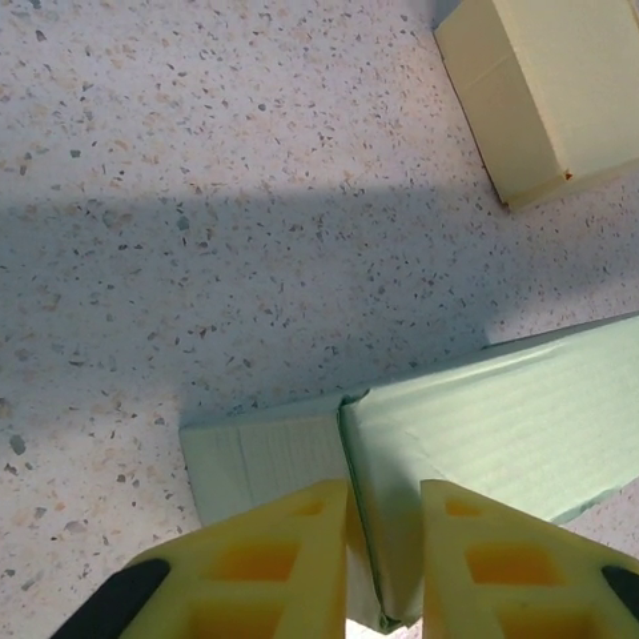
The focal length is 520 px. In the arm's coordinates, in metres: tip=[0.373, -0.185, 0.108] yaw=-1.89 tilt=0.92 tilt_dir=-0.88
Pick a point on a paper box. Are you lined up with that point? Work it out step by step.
Paper box: at (543, 422)
Spot straight below the gripper: (383, 509)
Offset right in the image ~ 0.042 m
Offset up in the image ~ 0.017 m
Image right, in the arm's axes = (cos(yaw), sin(yaw)) = (cos(-1.89), sin(-1.89)) = (-0.314, -0.949)
Image up, in the arm's axes = (-sin(yaw), cos(yaw)) = (0.949, -0.314)
Move = offset right * image right + offset up * image up = 0.042 * (-0.314, -0.949) + 0.017 * (0.949, -0.314) = (0.003, -0.045) m
New position = tip + move = (0.373, -0.185) + (0.003, -0.045) = (0.376, -0.230) m
Distance to move = sqrt(0.003**2 + (-0.045)**2) = 0.045 m
Lined up (within 0.02 m)? 0.045 >= 0.02, so no
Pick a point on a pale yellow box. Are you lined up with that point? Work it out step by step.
Pale yellow box: at (558, 80)
Spot straight below the gripper: (383, 509)
Offset right in the image ~ 0.142 m
Offset up in the image ~ 0.197 m
Image right, in the arm's axes = (cos(yaw), sin(yaw)) = (cos(-1.89), sin(-1.89)) = (-0.314, -0.949)
Image up, in the arm's axes = (-sin(yaw), cos(yaw)) = (0.949, -0.314)
Move = offset right * image right + offset up * image up = 0.142 * (-0.314, -0.949) + 0.197 * (0.949, -0.314) = (0.142, -0.197) m
New position = tip + move = (0.373, -0.185) + (0.142, -0.197) = (0.515, -0.382) m
Distance to move = sqrt(0.142**2 + (-0.197)**2) = 0.243 m
Lined up (within 0.02 m)? 0.243 >= 0.02, so no
